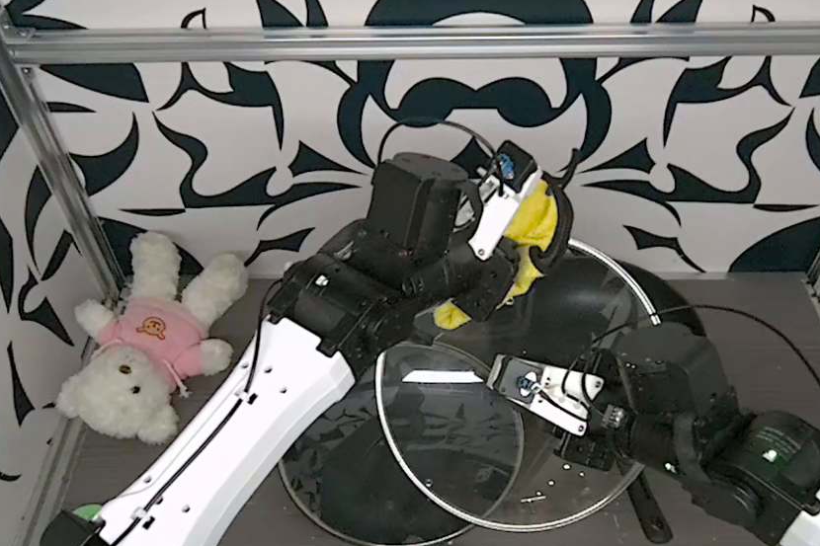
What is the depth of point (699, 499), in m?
0.54
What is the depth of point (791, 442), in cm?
51.2
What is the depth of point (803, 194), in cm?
115.4
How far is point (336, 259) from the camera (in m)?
0.56
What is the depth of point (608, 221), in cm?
120.3
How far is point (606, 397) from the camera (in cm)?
62.3
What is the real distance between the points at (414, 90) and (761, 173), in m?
0.54
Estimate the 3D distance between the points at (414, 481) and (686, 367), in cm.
33.5
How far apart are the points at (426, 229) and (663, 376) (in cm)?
19.9
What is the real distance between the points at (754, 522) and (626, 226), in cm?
78.6
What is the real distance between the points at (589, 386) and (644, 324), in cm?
9.0
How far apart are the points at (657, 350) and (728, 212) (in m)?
0.76
